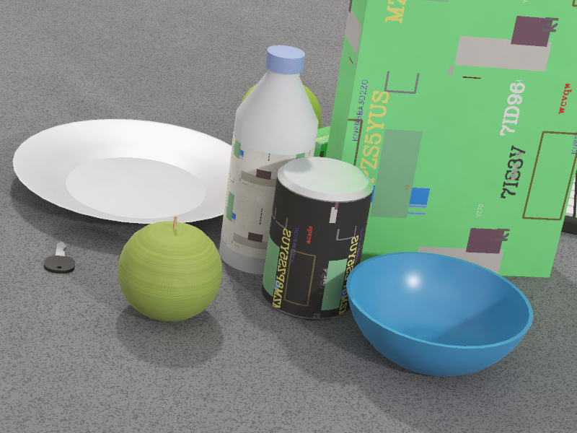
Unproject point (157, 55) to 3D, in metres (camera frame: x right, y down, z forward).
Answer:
(-0.152, -0.186, 1.495)

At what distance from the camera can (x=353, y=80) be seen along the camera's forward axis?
1013 millimetres

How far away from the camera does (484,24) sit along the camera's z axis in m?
1.004

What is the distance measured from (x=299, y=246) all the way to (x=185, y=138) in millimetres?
308

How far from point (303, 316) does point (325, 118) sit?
43.2cm

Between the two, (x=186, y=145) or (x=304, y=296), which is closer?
(x=304, y=296)

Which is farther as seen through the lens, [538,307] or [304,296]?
[538,307]

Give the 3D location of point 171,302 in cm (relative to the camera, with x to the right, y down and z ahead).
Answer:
(-8.5, 6.3, 94.0)

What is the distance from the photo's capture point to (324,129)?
45.87 inches

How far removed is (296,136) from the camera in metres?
1.010

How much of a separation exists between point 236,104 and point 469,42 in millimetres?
432

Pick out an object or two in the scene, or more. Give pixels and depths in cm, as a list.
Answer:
- bottle (260,154): 101.4 cm
- bowl (437,312): 102.0 cm

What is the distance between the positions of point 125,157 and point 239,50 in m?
0.369

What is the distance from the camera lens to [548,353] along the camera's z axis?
1.007 meters

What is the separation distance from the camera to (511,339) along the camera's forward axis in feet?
3.024

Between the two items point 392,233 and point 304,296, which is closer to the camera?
point 304,296

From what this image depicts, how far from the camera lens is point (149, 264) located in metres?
0.936

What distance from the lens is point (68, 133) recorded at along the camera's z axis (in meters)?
1.218
